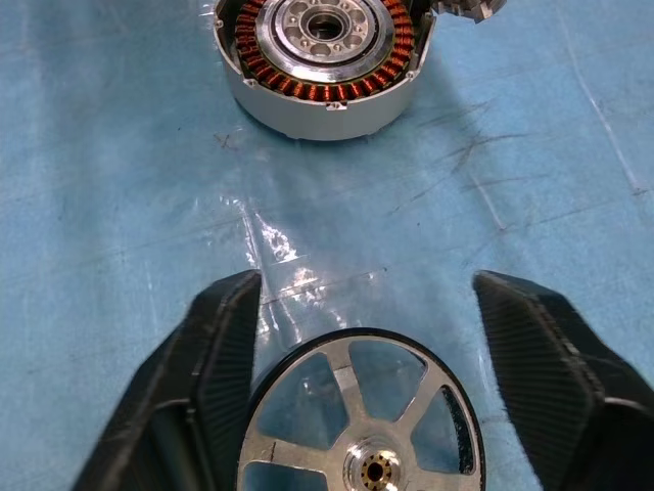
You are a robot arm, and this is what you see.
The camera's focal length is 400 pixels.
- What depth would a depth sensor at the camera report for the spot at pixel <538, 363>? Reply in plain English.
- The scene depth at the spot at pixel <538, 363> is 7.5 centimeters.
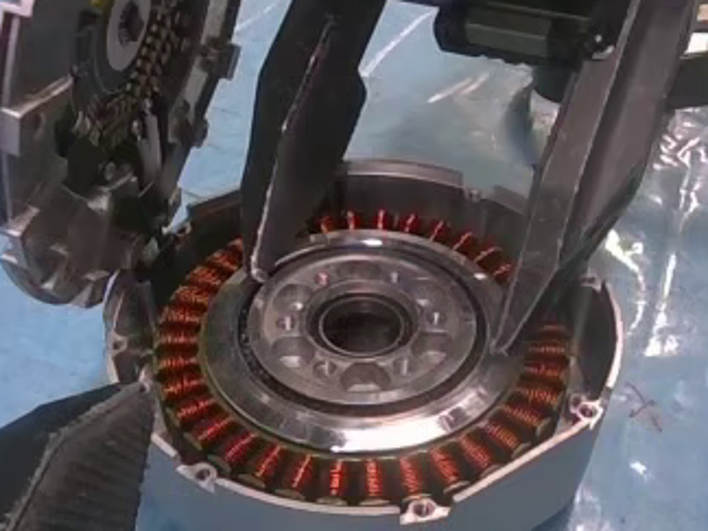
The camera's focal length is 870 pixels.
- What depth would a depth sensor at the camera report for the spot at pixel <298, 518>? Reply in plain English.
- The scene depth at the spot at pixel <298, 518> is 12.6 centimeters.
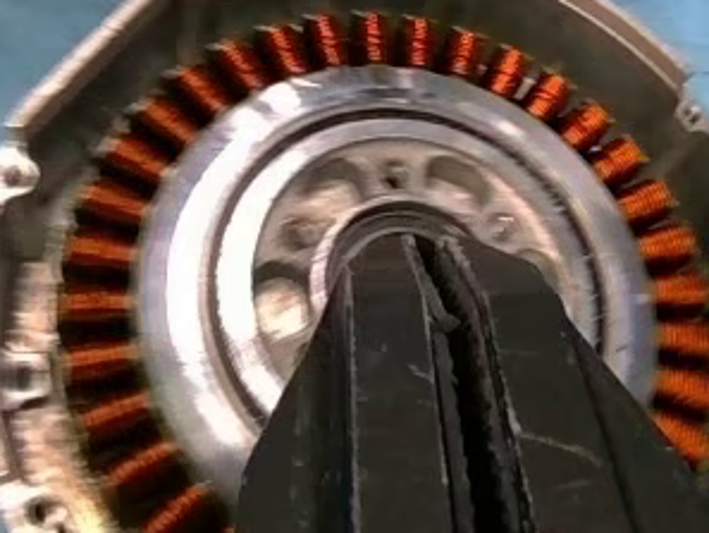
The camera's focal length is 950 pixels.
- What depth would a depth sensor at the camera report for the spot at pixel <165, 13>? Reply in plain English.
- The scene depth at the spot at pixel <165, 13> is 10.6 centimeters.
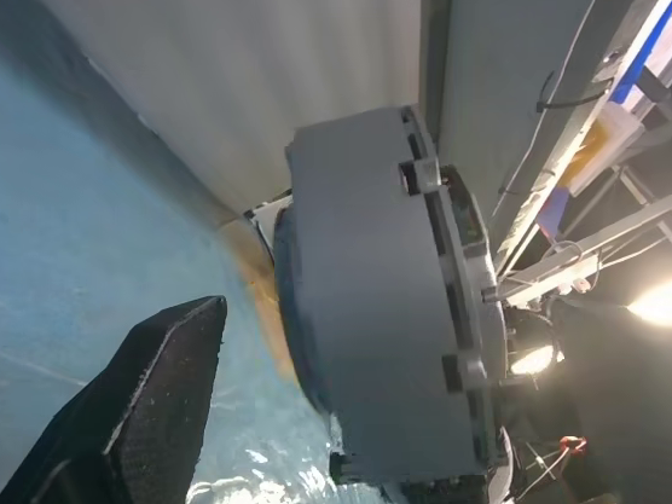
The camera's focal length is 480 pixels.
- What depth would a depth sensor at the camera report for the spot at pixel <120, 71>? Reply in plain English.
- The scene depth at the spot at pixel <120, 71> is 66.5 centimeters.
